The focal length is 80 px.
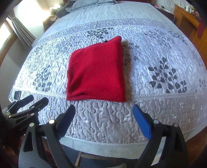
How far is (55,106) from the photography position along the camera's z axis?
26.4 cm

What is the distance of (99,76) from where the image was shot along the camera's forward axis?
10.71 inches

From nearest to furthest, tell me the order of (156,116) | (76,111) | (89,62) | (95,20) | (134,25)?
1. (156,116)
2. (76,111)
3. (89,62)
4. (134,25)
5. (95,20)

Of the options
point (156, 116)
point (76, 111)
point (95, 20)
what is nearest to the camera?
point (156, 116)

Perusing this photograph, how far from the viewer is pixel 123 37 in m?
0.359

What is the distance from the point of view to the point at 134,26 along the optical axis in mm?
391

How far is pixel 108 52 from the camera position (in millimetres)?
295

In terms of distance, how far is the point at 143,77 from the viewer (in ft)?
0.814

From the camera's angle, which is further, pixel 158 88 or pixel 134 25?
pixel 134 25

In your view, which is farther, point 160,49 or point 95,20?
point 95,20

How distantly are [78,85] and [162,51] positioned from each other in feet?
1.310

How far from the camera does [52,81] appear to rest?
322 millimetres

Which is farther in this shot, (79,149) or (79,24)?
(79,24)

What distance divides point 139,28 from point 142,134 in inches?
21.59

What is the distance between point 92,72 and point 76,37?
0.373 meters

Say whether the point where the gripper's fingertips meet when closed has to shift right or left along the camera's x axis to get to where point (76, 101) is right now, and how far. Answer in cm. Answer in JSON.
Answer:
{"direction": "left", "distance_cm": 9.7}

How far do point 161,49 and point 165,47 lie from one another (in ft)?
0.149

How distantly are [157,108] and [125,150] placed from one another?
16.9 centimetres

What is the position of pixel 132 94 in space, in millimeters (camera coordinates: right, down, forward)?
(88, 30, 237)

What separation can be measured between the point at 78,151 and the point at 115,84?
11.03 inches

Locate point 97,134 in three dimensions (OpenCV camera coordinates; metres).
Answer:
(-0.019, 0.153, 0.212)

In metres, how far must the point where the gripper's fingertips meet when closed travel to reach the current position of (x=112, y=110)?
0.115

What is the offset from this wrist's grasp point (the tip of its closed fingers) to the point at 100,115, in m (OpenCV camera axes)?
(-0.013, 0.057, 0.105)

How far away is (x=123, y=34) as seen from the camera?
373mm

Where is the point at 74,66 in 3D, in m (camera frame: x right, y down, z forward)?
(-0.128, -0.082, 0.318)

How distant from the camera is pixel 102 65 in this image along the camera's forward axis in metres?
0.282

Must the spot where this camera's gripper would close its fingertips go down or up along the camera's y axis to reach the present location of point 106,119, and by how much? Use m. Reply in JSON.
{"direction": "down", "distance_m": 0.069}
